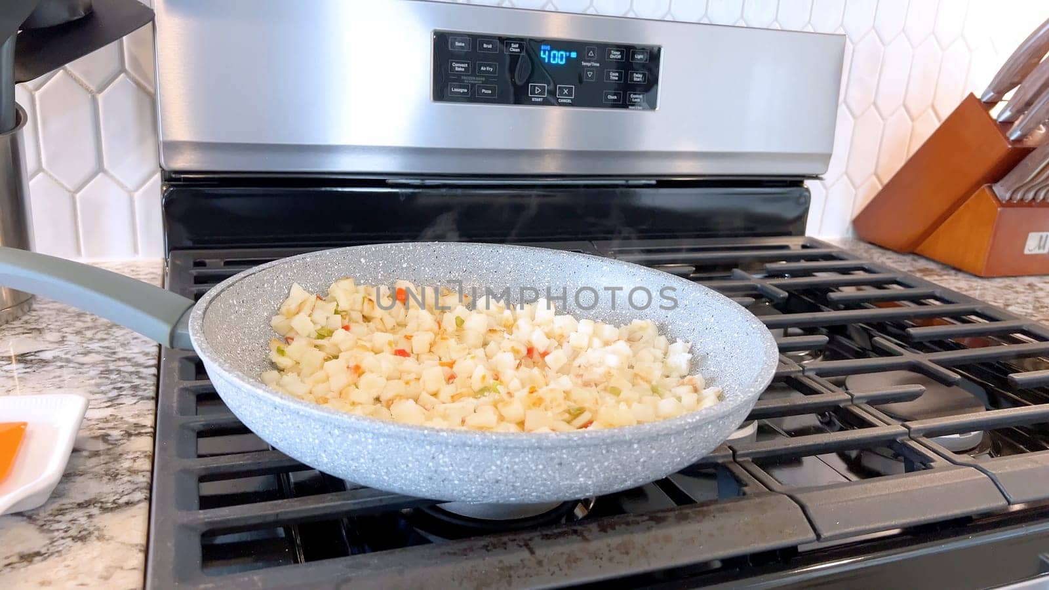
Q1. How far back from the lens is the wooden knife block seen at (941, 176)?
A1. 1.184 m

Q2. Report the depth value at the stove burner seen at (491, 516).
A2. 0.653 m

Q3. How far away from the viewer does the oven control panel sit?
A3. 1.008 m

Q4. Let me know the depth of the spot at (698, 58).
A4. 1.051 m

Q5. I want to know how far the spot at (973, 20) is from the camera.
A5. 1.266 m

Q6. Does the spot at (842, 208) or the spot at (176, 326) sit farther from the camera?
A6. the spot at (842, 208)

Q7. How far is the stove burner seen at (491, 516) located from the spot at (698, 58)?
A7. 0.573 m

